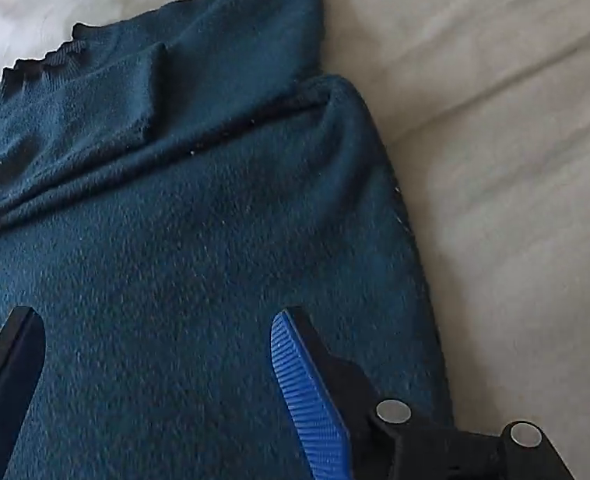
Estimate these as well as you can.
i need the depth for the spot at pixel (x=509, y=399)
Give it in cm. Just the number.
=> 16
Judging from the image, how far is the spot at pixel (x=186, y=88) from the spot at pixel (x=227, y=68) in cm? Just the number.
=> 3
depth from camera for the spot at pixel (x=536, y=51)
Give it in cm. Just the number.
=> 24
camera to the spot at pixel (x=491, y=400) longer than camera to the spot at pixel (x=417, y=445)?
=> yes
